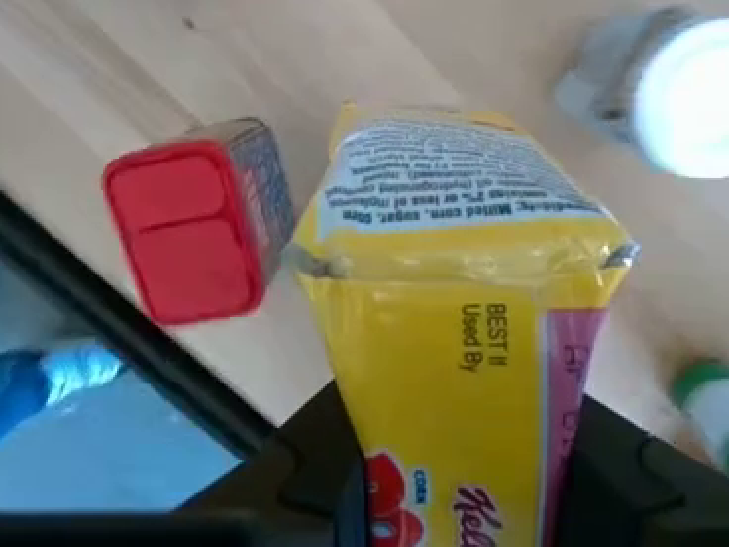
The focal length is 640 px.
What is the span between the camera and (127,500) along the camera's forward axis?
4.600 feet

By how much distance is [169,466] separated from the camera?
53.61 inches

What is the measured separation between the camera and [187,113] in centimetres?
30.0

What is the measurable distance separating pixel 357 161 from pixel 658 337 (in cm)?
27.3

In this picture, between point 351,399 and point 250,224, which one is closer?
point 351,399

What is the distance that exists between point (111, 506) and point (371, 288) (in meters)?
1.532

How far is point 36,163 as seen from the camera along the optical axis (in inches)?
12.37

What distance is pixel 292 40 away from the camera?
0.285 metres

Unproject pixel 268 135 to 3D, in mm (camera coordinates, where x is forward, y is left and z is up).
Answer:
(292, 43, 62)

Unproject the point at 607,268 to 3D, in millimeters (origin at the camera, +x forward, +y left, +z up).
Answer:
(70, -27, 1)

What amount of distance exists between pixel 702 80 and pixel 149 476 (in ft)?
4.600

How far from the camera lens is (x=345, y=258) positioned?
7.3 cm

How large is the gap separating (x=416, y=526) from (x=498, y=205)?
0.039 m

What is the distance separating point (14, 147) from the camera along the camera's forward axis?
31.2 centimetres

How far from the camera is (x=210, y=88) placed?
29.5 centimetres

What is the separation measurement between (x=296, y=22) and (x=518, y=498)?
25.3cm

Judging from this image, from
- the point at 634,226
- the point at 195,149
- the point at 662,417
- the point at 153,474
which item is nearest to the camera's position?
the point at 195,149

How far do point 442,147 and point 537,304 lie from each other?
35 mm

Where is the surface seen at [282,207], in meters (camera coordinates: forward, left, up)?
(0.289, 0.036, 0.030)

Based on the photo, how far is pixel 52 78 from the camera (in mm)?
300

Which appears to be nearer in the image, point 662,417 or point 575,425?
point 575,425

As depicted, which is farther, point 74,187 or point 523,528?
point 74,187

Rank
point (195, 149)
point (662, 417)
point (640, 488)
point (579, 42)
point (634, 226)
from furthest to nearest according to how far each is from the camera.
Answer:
1. point (662, 417)
2. point (634, 226)
3. point (579, 42)
4. point (195, 149)
5. point (640, 488)
